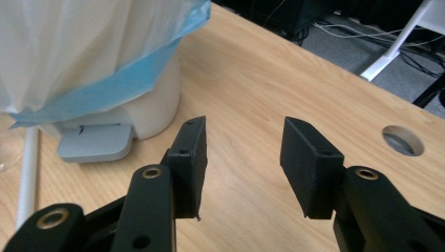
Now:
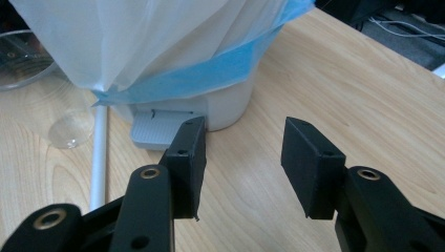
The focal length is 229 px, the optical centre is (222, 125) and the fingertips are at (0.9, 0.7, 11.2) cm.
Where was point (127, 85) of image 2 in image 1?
[39, 105]
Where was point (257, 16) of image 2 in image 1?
[145, 34]
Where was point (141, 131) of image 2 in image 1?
[68, 147]
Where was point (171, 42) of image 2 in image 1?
[67, 63]
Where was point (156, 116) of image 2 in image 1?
[85, 130]
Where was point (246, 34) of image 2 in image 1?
[141, 50]
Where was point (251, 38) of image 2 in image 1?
[147, 53]
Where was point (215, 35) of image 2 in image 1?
[108, 53]
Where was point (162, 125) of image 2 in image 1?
[91, 138]
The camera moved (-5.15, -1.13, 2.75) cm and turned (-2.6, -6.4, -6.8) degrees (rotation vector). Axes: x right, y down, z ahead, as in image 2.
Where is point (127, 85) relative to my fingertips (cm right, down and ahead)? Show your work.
Match in image 1: (39, 105)
Lens distortion: small
Corrected for the turn = (39, 105) rotated by (2.6, 6.4, 6.8) degrees = (80, 78)
Disparity in x = 80 - 127 = -47 px
Pixels from centre = 80 - 222 = -142 px
Depth = (focal length * move right - pixels from centre * move ahead) / disparity = (229 * (-5.15) - (-142) * 2.75) / (-47) = (-1179.35 - (-390.5)) / (-47) = -788.85 / (-47) = 16.8 cm
Right of the camera = (x - centre x) * depth / focal length = (127 - 222) * 16.8 / 229 = -7.0 cm
Down from the camera = (y - centre y) * depth / focal length = (85 - 125) * 16.8 / 229 = -2.9 cm
Offset = (right, down, depth) - fingertips = (-7.0, -2.9, 16.8) - (0.9, 0.7, 11.2) = (-7.9, -3.6, 5.6) cm
Between the fingers? no
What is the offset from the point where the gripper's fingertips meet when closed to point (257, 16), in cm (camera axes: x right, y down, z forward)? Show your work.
Match in image 1: (145, 34)
Lens distortion: small
Corrected for the turn = (145, 34) rotated by (2.6, 6.4, 6.8) degrees = (183, 18)
Disparity in x = 183 - 257 = -74 px
Pixels from centre = 183 - 222 = -39 px
Depth = (focal length * move right - pixels from centre * move ahead) / disparity = (229 * (-5.15) - (-39) * 2.75) / (-74) = (-1179.35 - (-107.25)) / (-74) = -1072.1 / (-74) = 14.5 cm
Right of the camera = (x - centre x) * depth / focal length = (257 - 222) * 14.5 / 229 = 2.2 cm
Down from the camera = (y - centre y) * depth / focal length = (16 - 125) * 14.5 / 229 = -6.9 cm
Offset = (right, down, depth) - fingertips = (2.2, -6.9, 14.5) - (0.9, 0.7, 11.2) = (1.3, -7.6, 3.3) cm
Between the fingers? no
